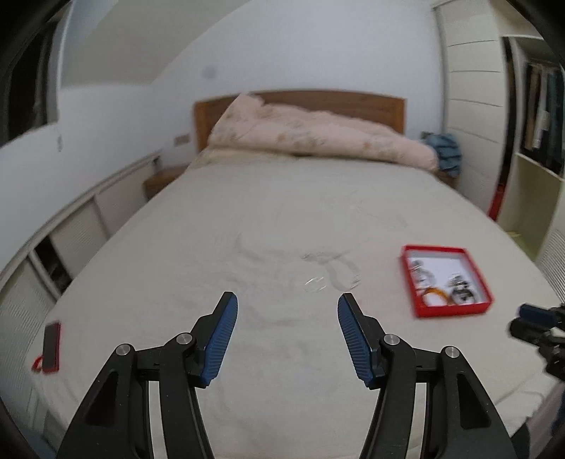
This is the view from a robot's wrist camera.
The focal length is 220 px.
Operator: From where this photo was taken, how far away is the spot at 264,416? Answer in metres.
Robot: About 0.235 m.
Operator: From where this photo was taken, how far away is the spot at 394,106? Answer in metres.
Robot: About 1.446 m.
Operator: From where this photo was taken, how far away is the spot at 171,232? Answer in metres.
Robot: About 0.676 m.
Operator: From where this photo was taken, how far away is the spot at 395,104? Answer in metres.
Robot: About 1.433 m.
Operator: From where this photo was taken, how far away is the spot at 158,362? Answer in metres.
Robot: About 0.065 m.
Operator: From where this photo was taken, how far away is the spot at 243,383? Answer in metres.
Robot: About 0.282 m.
